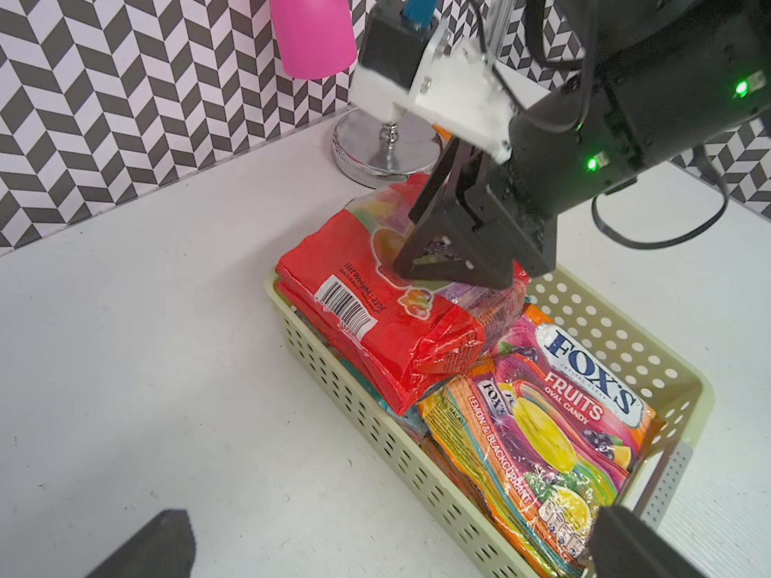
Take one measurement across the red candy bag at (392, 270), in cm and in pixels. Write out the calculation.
Real span ≈ 14.5 cm
Edges: (339, 213), (475, 359)
Span in the image = sqrt((475 - 339)^2 + (359 - 213)^2) = 200 px
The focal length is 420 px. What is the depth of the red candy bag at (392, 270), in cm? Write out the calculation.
Depth = focal length * real span / span in the image = 420 * 14.5 / 200 = 30.4 cm
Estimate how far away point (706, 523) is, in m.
0.335
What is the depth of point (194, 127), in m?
0.488
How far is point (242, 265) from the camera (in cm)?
44.3
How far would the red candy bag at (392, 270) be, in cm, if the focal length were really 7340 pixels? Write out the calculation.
Depth = focal length * real span / span in the image = 7340 * 14.5 / 200 = 532.1 cm
